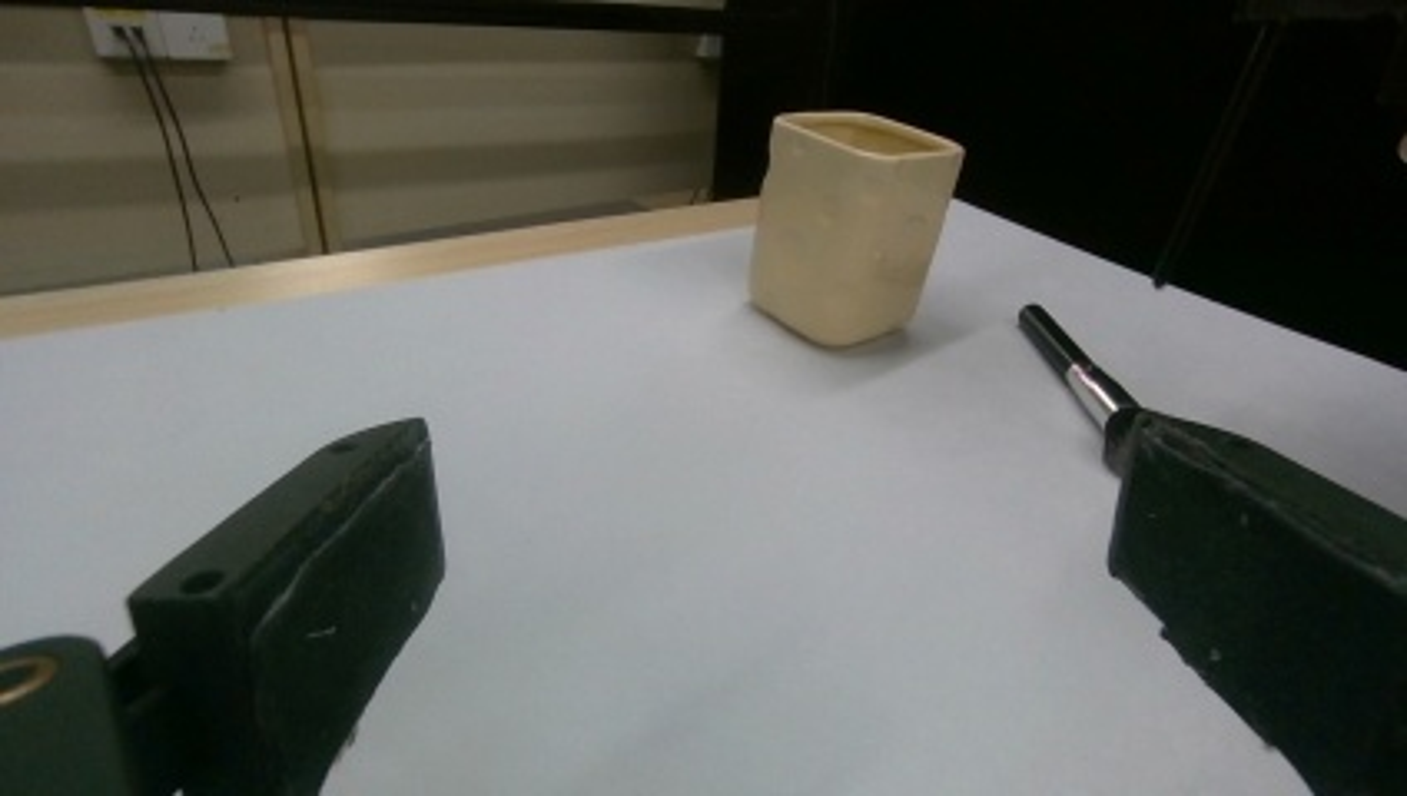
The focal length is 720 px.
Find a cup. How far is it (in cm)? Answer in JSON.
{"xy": [861, 174], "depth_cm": 34.1}
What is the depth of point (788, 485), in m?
0.297
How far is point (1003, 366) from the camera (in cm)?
41.2
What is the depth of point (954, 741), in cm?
21.0
